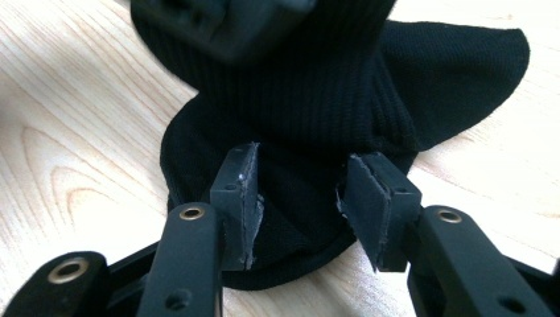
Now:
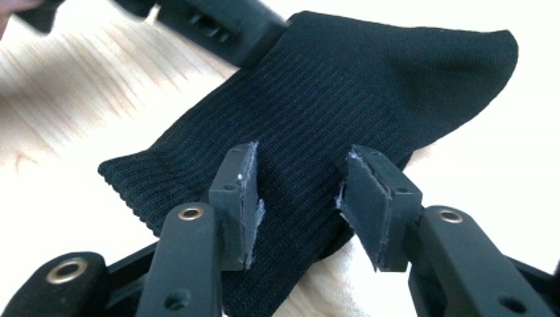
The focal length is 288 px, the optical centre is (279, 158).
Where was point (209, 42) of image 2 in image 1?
moved
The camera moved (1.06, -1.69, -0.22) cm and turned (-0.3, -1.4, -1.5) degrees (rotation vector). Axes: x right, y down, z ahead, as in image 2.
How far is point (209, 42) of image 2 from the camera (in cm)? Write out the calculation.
Same point in image 1: it moved, so can't triangulate
Estimated depth ≈ 9.9 cm
